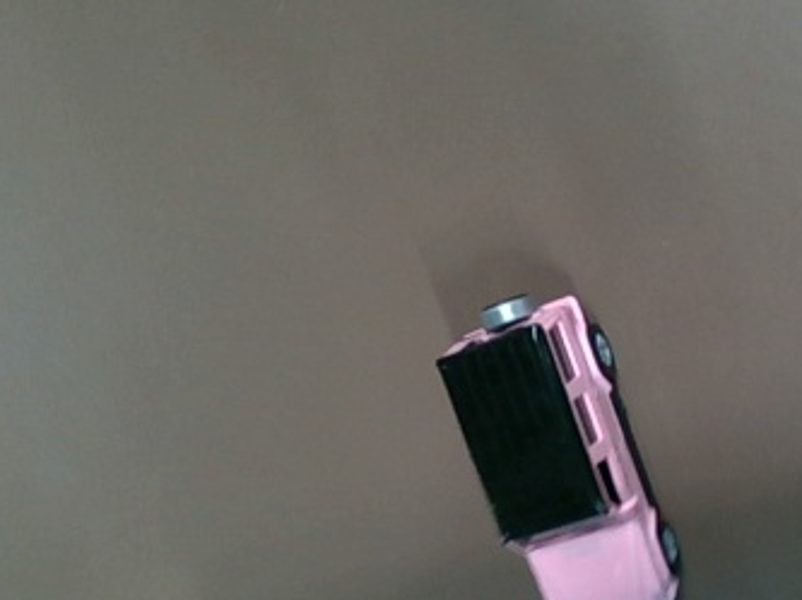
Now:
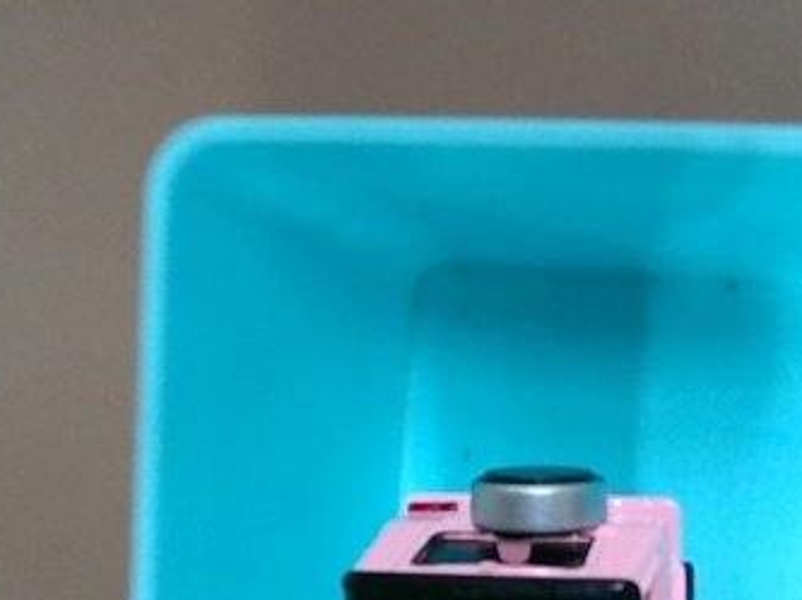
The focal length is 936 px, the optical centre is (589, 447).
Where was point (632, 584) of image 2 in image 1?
moved
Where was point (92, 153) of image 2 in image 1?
out of view
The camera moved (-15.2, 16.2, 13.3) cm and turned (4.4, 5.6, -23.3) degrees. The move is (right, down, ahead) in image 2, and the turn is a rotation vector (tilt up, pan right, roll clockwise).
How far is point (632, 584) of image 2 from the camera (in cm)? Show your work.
In image 1: it moved, so can't triangulate
Estimated depth ≈ 12.6 cm
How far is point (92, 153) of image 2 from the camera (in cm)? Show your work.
In image 1: out of view, so can't triangulate
Estimated depth ≈ 28.4 cm
